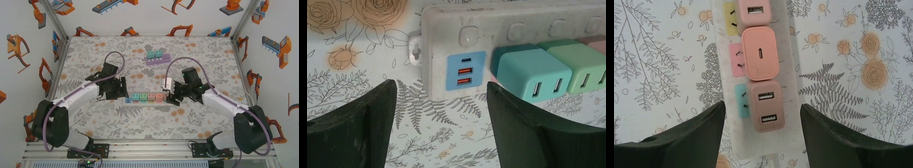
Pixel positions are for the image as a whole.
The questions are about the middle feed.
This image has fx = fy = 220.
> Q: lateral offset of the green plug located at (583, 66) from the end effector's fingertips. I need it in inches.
Close to 4.1in right.
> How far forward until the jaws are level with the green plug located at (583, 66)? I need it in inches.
Something like 0.6in.
